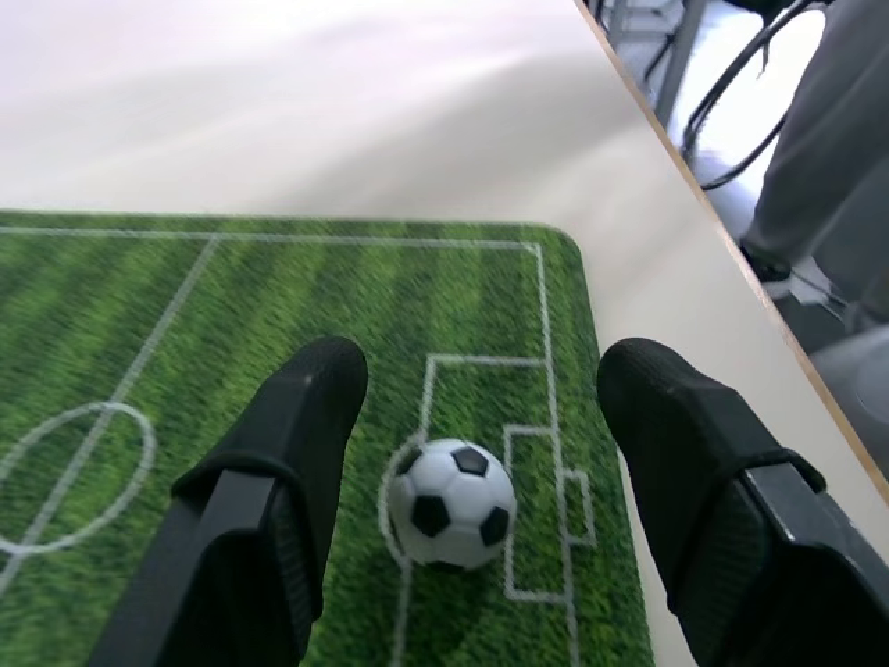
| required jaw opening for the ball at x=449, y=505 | 0.024 meters |
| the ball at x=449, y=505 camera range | 0.099 meters |
